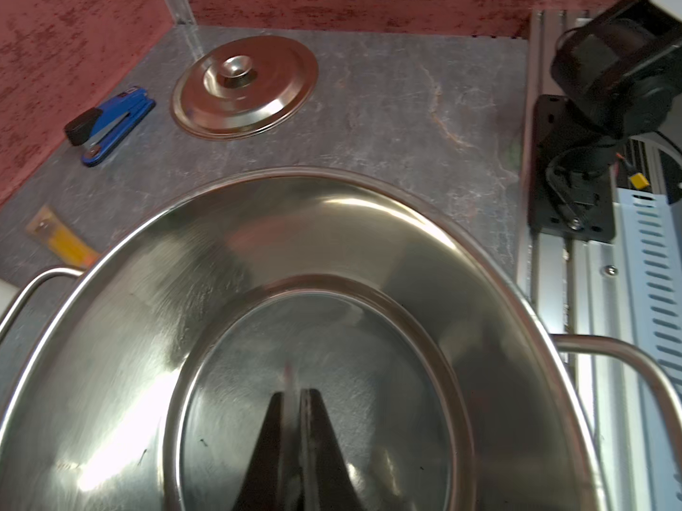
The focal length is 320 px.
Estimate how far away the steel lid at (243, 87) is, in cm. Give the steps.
True span ≈ 26.2 cm
Edges: (171, 107), (317, 67)
Span in the image = √((317 − 171)² + (107 − 67)²) = 151 px
Distance from the camera = focal length × true span ÷ span in the image = 320 × 26.2 ÷ 151 = 55.5 cm
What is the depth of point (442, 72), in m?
0.492
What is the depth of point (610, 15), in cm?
26.4
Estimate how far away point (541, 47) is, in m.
0.481
